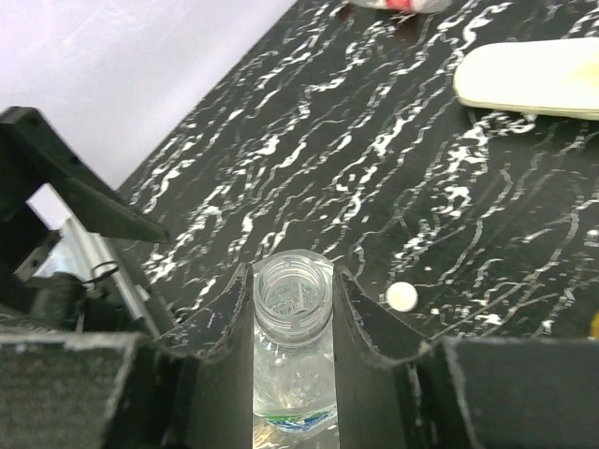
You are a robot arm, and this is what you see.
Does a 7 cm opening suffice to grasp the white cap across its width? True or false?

true

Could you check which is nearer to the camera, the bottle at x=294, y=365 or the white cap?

bottle

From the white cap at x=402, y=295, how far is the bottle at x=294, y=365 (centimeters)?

28.4

